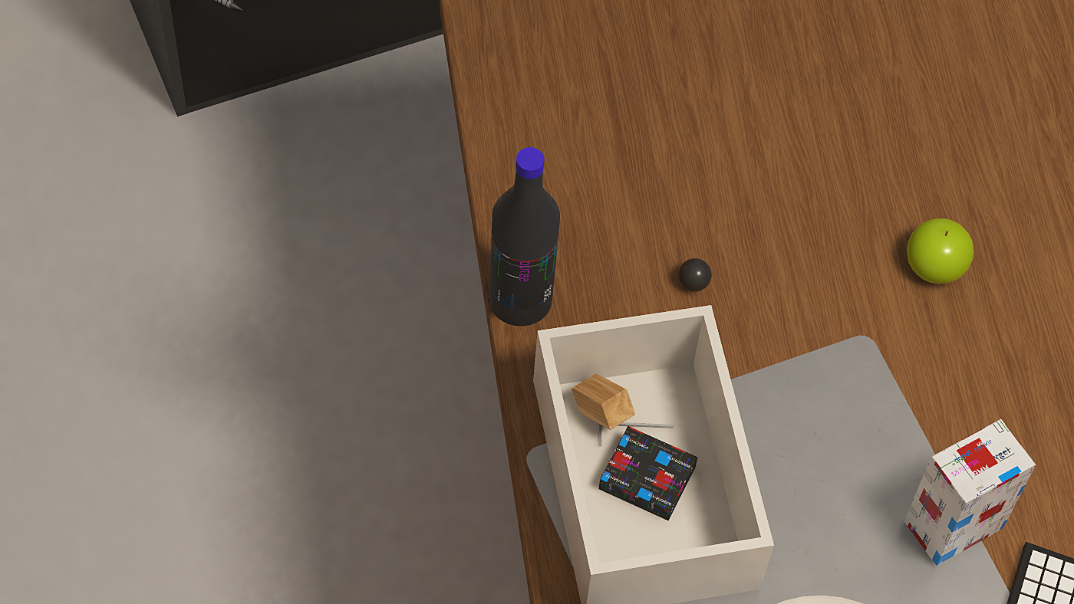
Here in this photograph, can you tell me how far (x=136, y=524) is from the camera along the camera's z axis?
10.943 feet

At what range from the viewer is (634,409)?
2723 millimetres

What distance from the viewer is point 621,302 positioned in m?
2.80

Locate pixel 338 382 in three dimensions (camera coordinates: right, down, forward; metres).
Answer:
(-0.291, 0.118, 3.462)

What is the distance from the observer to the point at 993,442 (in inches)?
99.86

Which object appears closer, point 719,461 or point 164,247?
point 719,461

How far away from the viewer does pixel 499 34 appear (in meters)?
2.99

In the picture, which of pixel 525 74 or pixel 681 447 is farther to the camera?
pixel 525 74

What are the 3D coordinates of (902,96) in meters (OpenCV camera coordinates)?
(0.460, -0.259, 2.965)

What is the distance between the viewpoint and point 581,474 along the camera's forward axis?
2679 mm

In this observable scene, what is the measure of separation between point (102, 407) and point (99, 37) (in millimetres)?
665

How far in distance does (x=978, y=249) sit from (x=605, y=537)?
0.60 m

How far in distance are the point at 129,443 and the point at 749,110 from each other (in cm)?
106.4

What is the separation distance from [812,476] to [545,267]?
388 millimetres

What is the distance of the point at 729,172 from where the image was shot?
289.7 centimetres

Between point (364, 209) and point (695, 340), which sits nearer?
point (695, 340)

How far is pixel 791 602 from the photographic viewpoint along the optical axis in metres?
2.60
